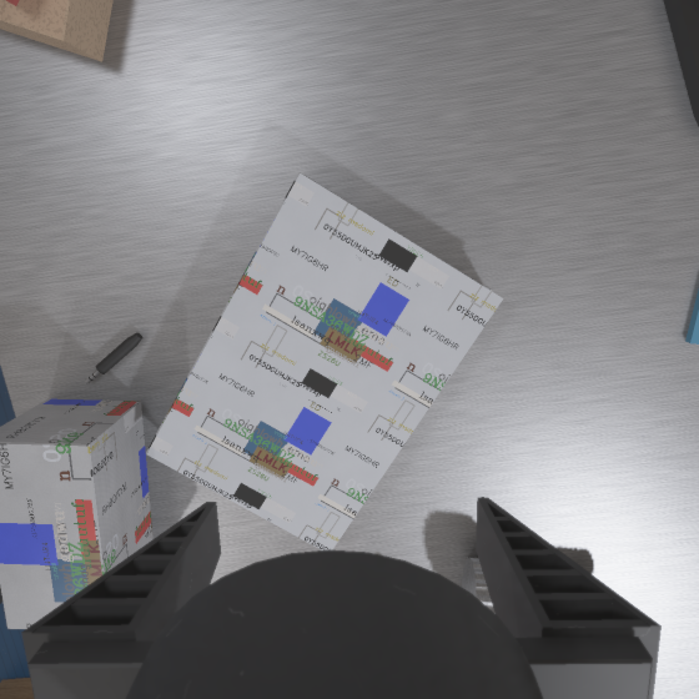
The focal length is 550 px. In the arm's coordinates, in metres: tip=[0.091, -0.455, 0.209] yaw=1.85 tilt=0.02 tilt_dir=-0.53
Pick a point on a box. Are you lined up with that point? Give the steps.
Box: at (69, 501)
Spot straight below the gripper: (359, 358)
Offset right in the image ~ -0.165 m
Offset up in the image ~ -0.070 m
Image right, in the arm's axes = (cos(yaw), sin(yaw)) = (cos(1.85), sin(1.85)) = (-0.276, 0.961)
Image up, in the arm's axes = (-sin(yaw), cos(yaw)) = (-0.961, -0.276)
Move = offset right * image right + offset up * image up = -0.165 * (-0.276, 0.961) + (-0.070) * (-0.961, -0.276) = (0.113, -0.139) m
Target = tip + move = (0.091, -0.455) + (0.113, -0.139) = (0.204, -0.594) m
Distance to move = sqrt(0.113**2 + (-0.139)**2) = 0.179 m
Lined up (within 0.02 m)? 0.179 >= 0.02, so no
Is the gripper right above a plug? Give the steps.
Plug: at (115, 356)
Spot straight below the gripper: (359, 358)
Offset right in the image ~ -0.159 m
Offset up in the image ~ -0.002 m
Image right, in the arm's axes = (cos(yaw), sin(yaw)) = (cos(1.85), sin(1.85)) = (-0.276, 0.961)
Image up, in the arm's axes = (-sin(yaw), cos(yaw)) = (-0.961, -0.276)
Move = offset right * image right + offset up * image up = -0.159 * (-0.276, 0.961) + (-0.002) * (-0.961, -0.276) = (0.046, -0.152) m
Target = tip + move = (0.091, -0.455) + (0.046, -0.152) = (0.137, -0.607) m
Distance to move = sqrt(0.046**2 + (-0.152)**2) = 0.159 m
Lined up (within 0.02 m)? 0.159 >= 0.02, so no
